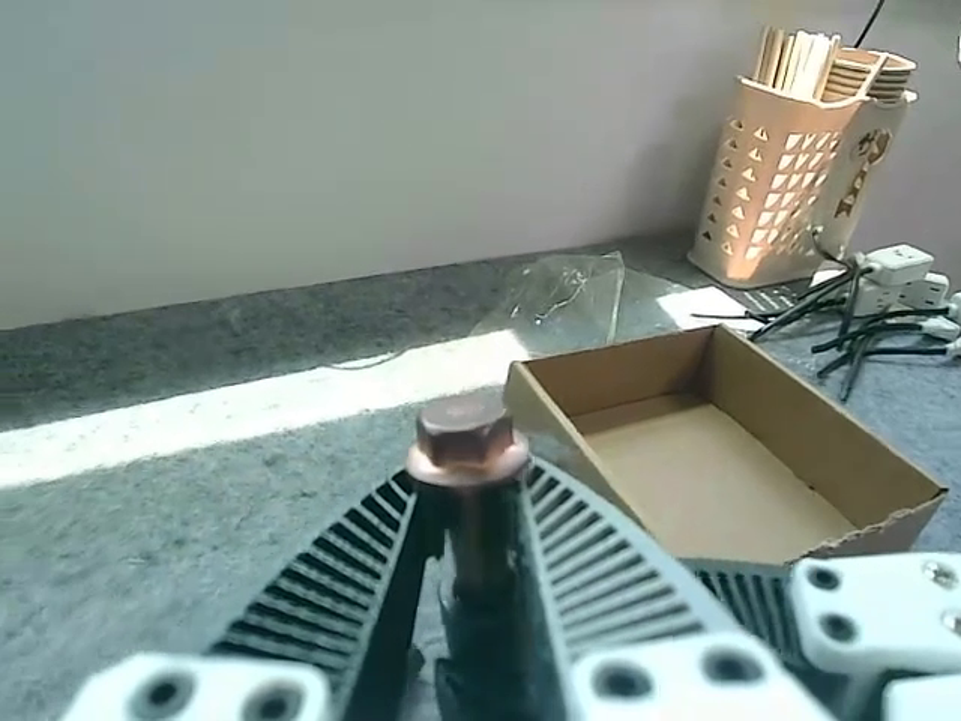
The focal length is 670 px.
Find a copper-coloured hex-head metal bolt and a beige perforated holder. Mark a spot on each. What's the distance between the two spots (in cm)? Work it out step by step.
Copper-coloured hex-head metal bolt: pixel (469, 446), depth ≈ 10.8 cm
Beige perforated holder: pixel (783, 141), depth ≈ 53.9 cm
Gap in the image plane ≈ 30.6 cm
Depth gap = 53.9 - 10.8 = 43.1 cm
Straight-line distance = √(gap in the image plane² + depth gap²) = √(30.6² + 43.1²) = 52.9 cm
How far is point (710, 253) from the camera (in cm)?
61.4
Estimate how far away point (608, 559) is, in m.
0.090
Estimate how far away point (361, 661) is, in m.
0.082
